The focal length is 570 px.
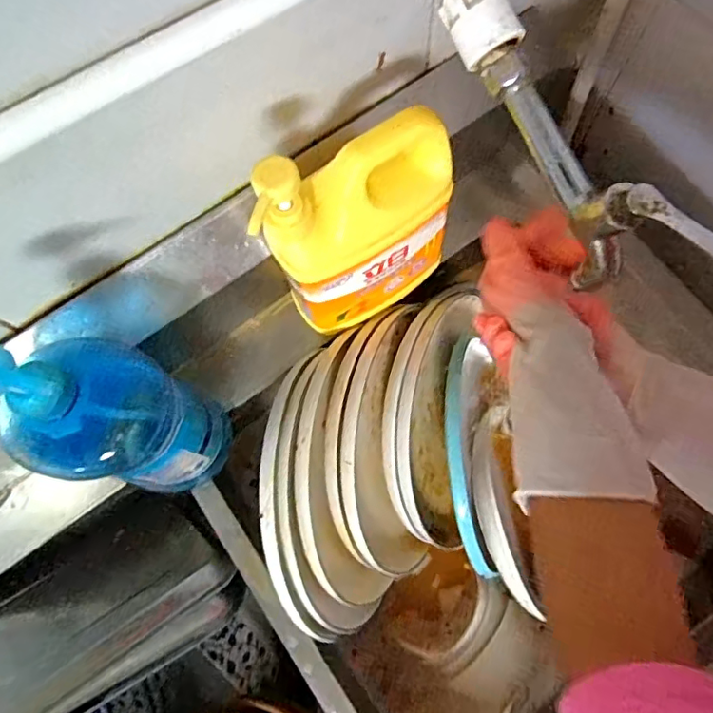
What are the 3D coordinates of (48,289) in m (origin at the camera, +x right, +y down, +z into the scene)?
(-0.238, -0.054, 0.445)

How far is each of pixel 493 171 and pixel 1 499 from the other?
2.075 ft

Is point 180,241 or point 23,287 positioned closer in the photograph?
point 23,287

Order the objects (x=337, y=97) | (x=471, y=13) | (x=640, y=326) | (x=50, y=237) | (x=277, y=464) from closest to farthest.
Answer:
(x=471, y=13) → (x=50, y=237) → (x=337, y=97) → (x=277, y=464) → (x=640, y=326)

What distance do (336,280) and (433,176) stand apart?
0.366ft

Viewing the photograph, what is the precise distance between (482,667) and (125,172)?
23.90 inches

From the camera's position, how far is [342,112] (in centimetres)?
48.2

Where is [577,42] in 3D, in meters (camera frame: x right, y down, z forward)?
(0.252, -0.359, 0.622)

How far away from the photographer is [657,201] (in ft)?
0.980

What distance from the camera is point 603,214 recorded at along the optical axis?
0.317 metres

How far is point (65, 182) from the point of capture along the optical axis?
356 millimetres

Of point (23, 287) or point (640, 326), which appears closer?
point (23, 287)

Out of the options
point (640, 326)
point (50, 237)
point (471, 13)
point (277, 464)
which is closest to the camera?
point (471, 13)

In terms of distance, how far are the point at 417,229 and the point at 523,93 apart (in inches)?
5.50

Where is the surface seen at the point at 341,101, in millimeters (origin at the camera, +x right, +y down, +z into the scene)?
(-12, -217, 470)

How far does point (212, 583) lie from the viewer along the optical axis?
0.571 meters

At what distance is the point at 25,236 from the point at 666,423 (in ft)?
1.530

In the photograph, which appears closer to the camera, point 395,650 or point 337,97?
point 337,97

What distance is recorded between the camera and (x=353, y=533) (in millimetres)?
564

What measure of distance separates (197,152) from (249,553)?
0.379 m

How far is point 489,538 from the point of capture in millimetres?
597

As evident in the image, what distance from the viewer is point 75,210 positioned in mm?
385

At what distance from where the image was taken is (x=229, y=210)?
48.2cm
